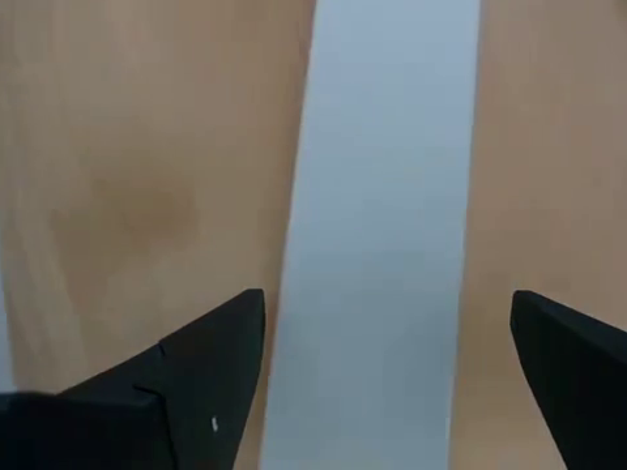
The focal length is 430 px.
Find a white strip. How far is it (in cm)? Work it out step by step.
Position in the image: (365, 344)
Endpoints: (289, 228), (462, 241)
Size in the image = √((462 - 289)² + (241 - 228)²) = 173 px
True size ≈ 5.7 cm
Distance from the camera = focal length × true size / size in the image = 430 × 5.7 / 173 = 14.2 cm
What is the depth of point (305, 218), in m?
0.14
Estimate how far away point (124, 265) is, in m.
0.14
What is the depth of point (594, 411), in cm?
7.3
